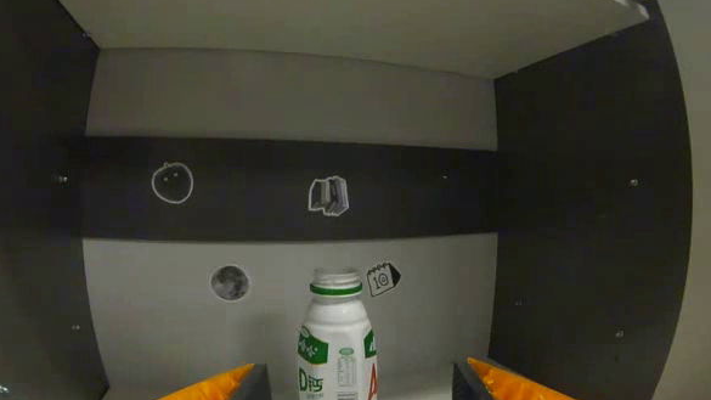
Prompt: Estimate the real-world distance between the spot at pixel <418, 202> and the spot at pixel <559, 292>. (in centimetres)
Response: 20.3 centimetres

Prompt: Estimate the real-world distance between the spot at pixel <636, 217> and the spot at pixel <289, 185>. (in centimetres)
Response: 34.3 centimetres

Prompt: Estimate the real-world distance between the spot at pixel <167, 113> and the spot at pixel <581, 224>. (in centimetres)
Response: 44.8 centimetres

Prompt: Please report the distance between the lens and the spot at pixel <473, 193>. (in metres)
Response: 0.473 metres

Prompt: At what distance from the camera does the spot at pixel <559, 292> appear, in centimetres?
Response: 37.6 centimetres

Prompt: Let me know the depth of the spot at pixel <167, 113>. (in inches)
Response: 14.3 inches

